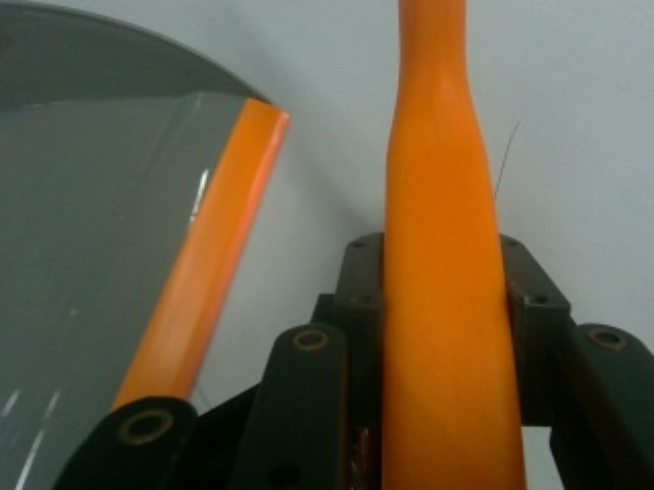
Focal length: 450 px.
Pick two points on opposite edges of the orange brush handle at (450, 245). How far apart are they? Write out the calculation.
Physical span ~ 2.3 cm
Edges: (385, 245), (499, 245)
Span in pixels = 499 - 385 = 114 px
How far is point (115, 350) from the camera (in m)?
0.133
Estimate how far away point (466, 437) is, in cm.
6.9
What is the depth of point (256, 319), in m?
0.141
